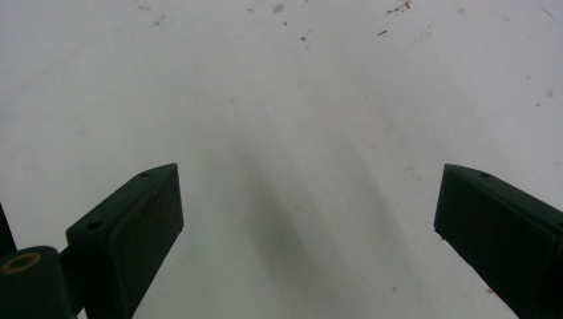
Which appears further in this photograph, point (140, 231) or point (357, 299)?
point (357, 299)

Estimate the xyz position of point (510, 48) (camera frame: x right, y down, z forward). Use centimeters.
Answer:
(11.7, -5.6, 14.6)

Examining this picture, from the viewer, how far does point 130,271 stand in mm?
66

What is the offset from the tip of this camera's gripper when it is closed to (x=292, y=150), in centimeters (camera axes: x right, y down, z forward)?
(-0.3, -1.1, 3.6)

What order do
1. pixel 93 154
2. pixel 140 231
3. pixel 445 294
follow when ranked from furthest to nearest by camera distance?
1. pixel 93 154
2. pixel 445 294
3. pixel 140 231

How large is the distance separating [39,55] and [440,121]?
22.5cm

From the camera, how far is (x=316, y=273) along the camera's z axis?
140mm

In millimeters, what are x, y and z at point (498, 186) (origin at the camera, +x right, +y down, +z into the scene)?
(58, 7, 77)

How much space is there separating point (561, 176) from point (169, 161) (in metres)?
0.193

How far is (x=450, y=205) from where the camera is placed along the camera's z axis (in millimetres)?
89

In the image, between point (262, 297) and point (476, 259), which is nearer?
point (476, 259)

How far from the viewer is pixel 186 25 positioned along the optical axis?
16.1 cm

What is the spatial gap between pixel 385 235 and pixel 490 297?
0.175 ft

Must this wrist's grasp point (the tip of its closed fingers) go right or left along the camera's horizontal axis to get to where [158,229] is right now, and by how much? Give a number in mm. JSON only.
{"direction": "left", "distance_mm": 43}

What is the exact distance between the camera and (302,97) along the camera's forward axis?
15.1 centimetres

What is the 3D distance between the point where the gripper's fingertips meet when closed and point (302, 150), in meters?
0.037

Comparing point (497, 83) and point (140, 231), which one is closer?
point (140, 231)

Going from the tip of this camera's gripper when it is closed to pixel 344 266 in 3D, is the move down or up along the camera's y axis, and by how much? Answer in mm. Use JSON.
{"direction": "down", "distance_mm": 45}

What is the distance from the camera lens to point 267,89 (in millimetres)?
153

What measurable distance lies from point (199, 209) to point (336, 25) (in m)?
0.121

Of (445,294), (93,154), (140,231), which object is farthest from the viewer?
(93,154)

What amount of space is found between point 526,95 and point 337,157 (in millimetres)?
99

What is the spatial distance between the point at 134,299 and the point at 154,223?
0.019m

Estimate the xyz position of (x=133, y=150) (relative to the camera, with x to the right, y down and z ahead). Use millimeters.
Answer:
(-79, -4, 155)

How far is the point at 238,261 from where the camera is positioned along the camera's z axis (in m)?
0.143

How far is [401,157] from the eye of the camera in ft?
0.472

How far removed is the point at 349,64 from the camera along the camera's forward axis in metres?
0.151
